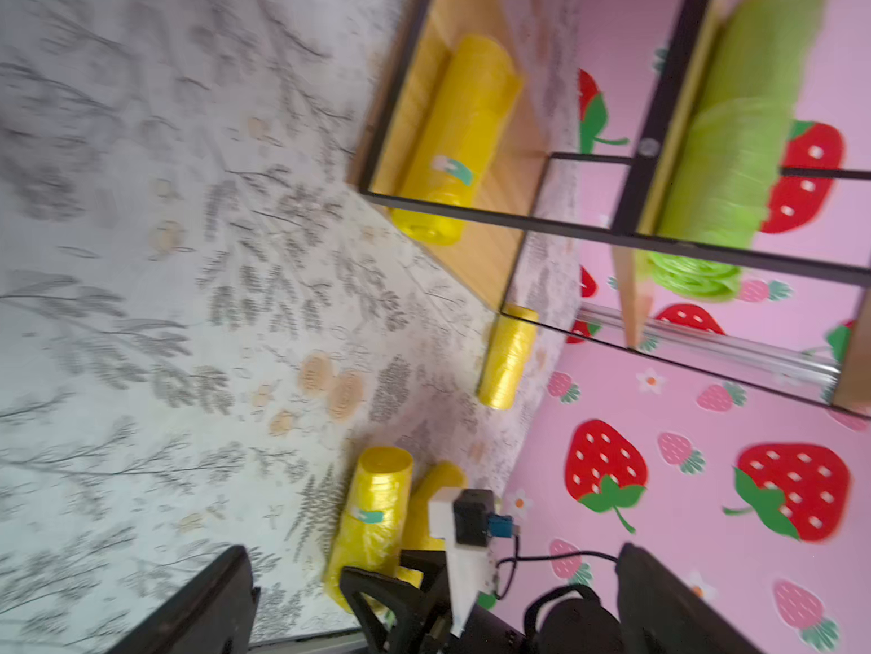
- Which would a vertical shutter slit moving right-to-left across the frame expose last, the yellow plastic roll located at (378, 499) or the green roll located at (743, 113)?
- the yellow plastic roll
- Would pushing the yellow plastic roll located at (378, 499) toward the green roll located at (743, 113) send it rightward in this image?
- yes
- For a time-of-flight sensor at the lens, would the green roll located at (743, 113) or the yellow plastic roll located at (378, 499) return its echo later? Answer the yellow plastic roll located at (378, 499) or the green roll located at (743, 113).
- the yellow plastic roll
